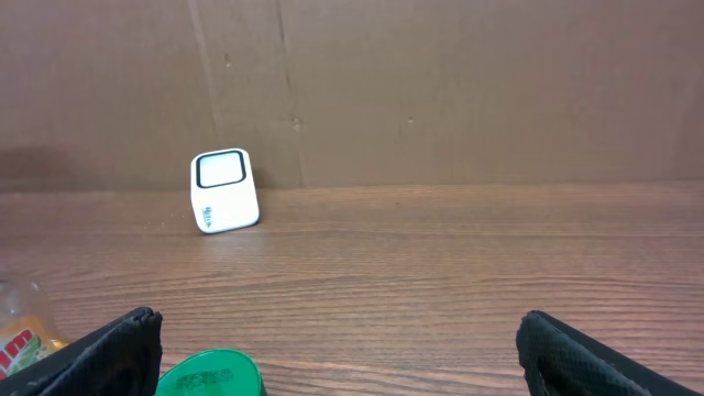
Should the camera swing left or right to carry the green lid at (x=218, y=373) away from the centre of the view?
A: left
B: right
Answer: B
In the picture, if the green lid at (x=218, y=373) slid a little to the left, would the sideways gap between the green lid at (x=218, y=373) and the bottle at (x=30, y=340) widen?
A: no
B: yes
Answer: A
